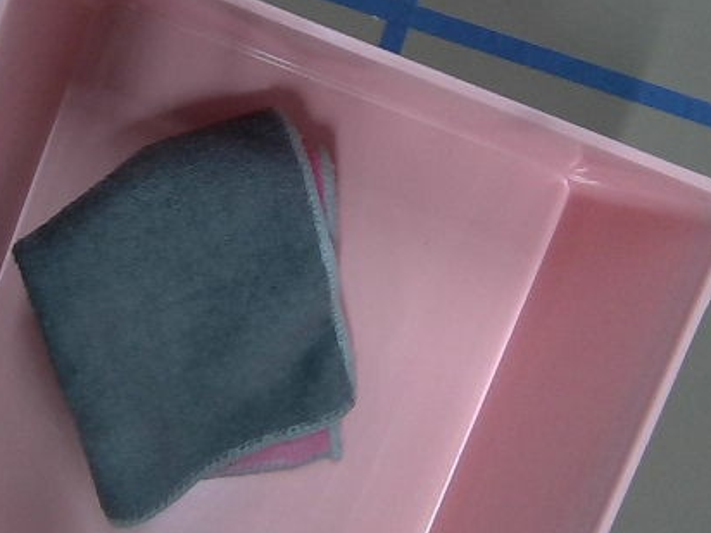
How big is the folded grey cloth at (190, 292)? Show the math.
Physical size ≈ 14.2 cm
Opposite edges: (141, 151), (247, 456)
Size in pixels = sqrt((247 - 141)^2 + (456 - 151)^2) = 323 px
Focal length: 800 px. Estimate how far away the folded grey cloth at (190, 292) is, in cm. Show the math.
Depth = focal length * physical size / size in pixels = 800 * 14.2 / 323 = 35.2 cm
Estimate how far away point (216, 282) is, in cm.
33.0
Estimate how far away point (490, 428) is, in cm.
35.7
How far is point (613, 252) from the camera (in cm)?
31.3
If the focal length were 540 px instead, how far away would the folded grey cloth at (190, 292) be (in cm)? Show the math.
Depth = focal length * physical size / size in pixels = 540 * 14.2 / 323 = 23.7 cm
